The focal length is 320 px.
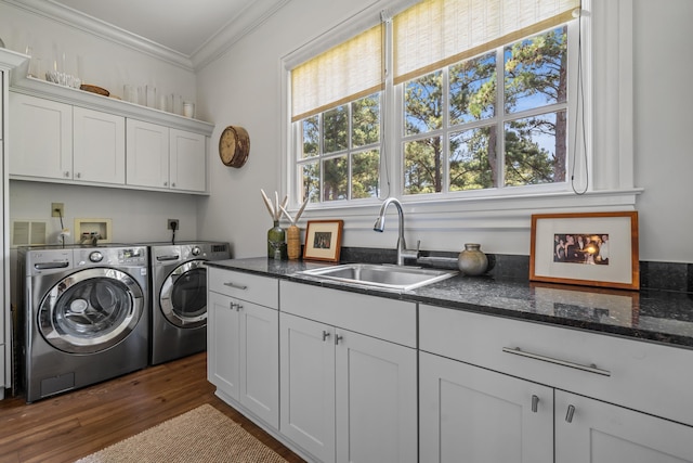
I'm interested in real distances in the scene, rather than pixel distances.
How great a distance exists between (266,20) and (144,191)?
193 centimetres

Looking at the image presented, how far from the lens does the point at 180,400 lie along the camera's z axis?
206 cm

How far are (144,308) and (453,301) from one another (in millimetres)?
2452

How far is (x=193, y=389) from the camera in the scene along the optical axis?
7.21 feet

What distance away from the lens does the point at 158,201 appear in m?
3.22

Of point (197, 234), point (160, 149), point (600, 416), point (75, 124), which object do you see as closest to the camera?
point (600, 416)

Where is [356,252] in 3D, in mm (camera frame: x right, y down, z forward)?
(65, 130, 2037)

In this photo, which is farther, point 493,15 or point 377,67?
point 377,67

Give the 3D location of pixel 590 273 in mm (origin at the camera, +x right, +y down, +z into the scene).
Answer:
(892, 154, 1180)

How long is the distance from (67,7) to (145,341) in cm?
273

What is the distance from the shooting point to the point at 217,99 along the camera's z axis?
323cm

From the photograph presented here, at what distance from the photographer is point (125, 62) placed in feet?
9.90

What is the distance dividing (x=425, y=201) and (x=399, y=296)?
2.55 ft

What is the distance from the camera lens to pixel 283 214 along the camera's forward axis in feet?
8.08

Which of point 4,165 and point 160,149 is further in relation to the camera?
point 160,149

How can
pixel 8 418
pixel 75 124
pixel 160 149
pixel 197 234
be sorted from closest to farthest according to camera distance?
1. pixel 8 418
2. pixel 75 124
3. pixel 160 149
4. pixel 197 234

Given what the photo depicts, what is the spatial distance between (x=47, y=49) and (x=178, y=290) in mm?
2191

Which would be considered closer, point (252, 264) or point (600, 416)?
point (600, 416)

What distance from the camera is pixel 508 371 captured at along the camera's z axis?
886 millimetres

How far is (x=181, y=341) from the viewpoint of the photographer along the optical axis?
271 cm

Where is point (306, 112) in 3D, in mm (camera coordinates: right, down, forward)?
(-295, -888, 2408)

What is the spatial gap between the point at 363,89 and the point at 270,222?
4.10 ft

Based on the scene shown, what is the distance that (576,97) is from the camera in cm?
129
